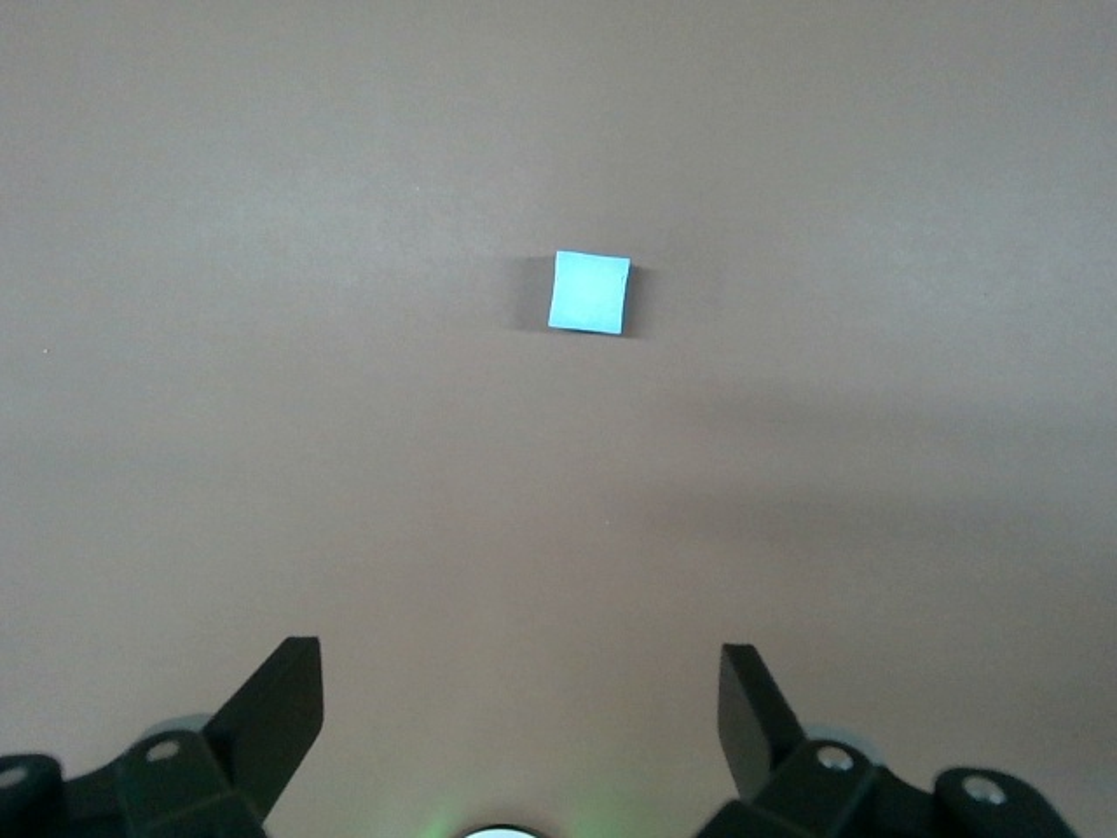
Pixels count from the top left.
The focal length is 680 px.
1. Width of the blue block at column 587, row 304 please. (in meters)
About 0.057 meters
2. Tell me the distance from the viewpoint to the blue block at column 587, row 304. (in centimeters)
About 55.3 centimeters
